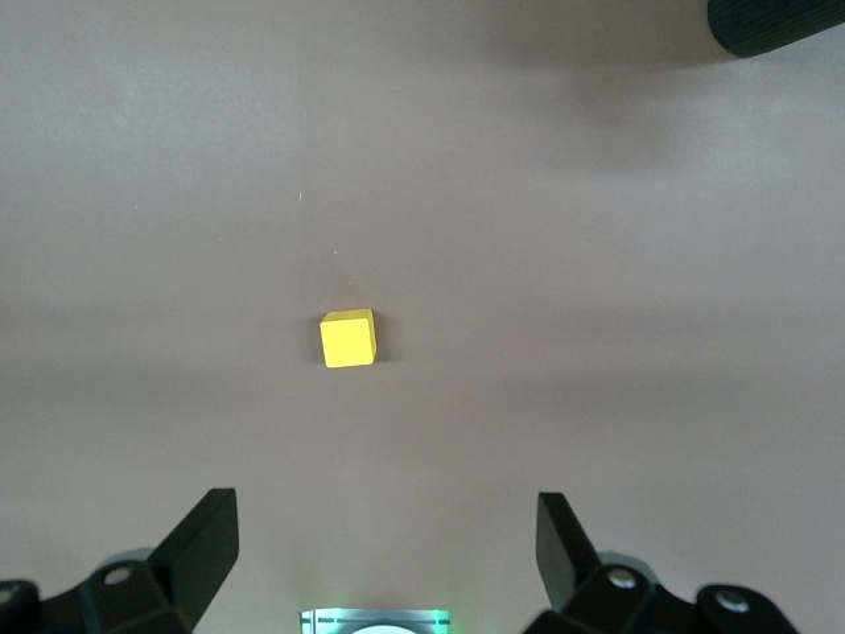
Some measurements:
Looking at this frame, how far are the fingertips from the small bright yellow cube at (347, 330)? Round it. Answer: 14 inches.
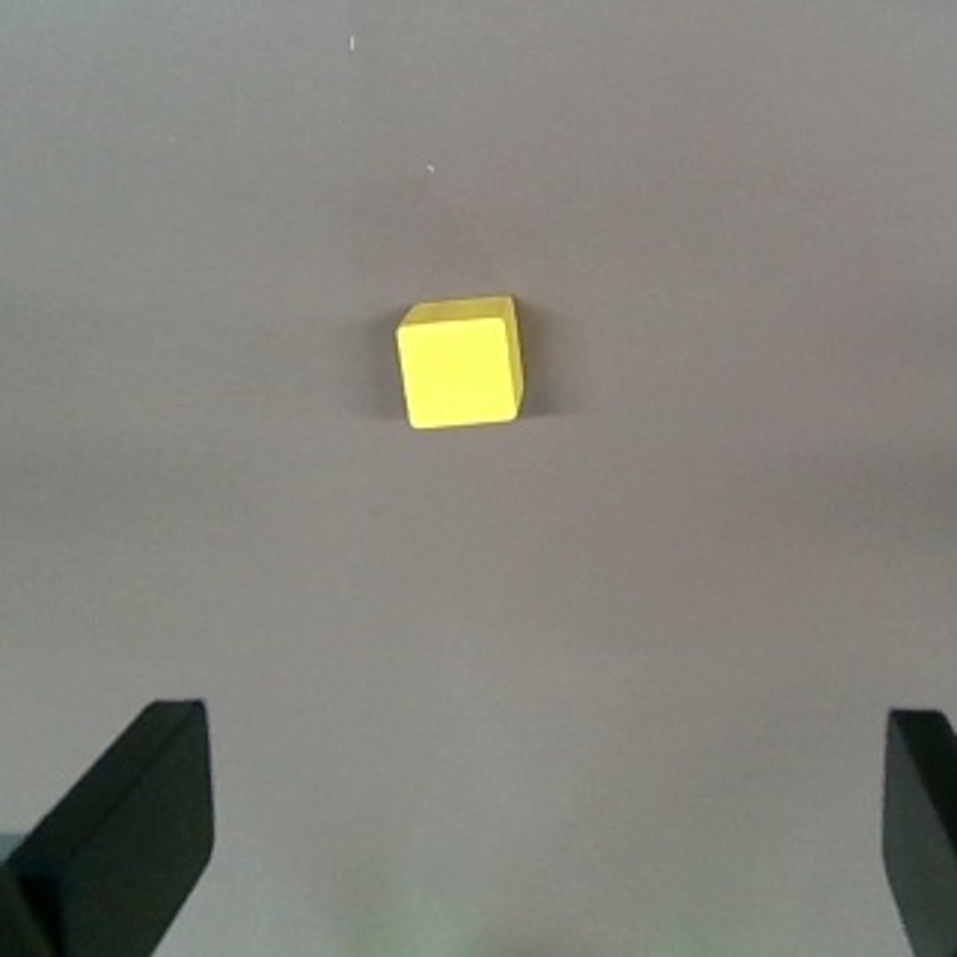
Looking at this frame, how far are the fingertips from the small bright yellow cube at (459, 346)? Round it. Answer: 14 inches.
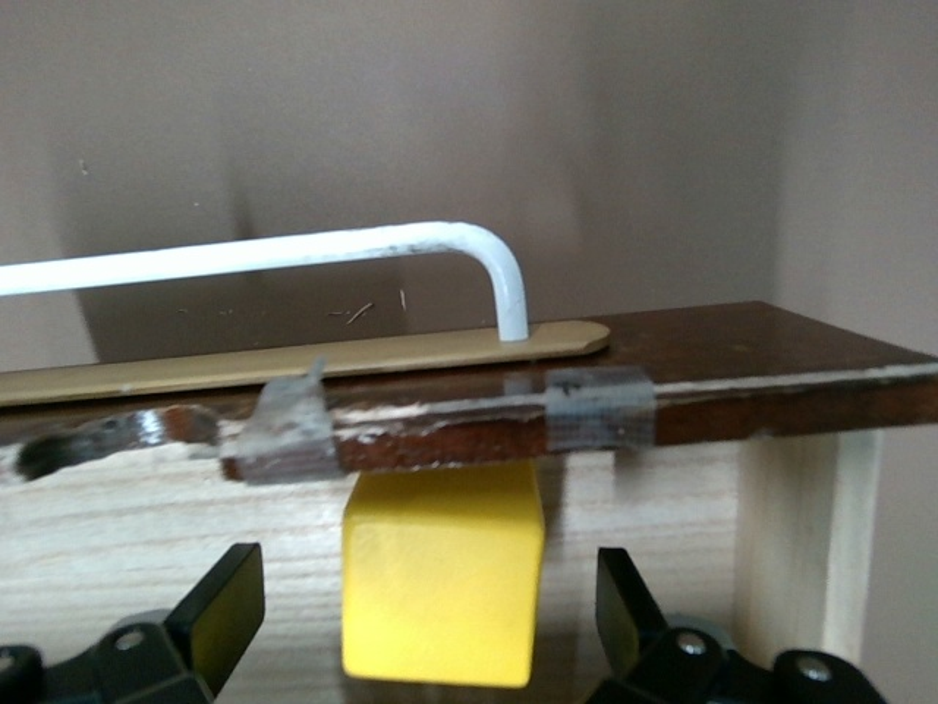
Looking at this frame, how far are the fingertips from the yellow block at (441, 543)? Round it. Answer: 1 inch.
